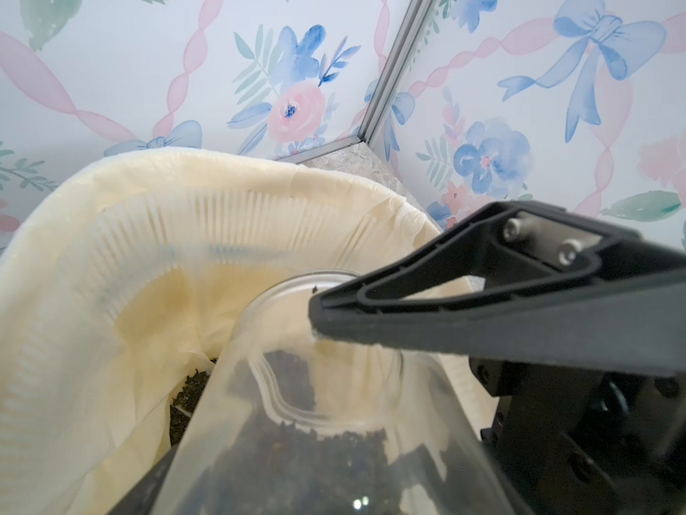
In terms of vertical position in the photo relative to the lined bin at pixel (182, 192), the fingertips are further down.
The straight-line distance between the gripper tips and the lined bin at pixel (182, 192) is 17.3 centimetres.
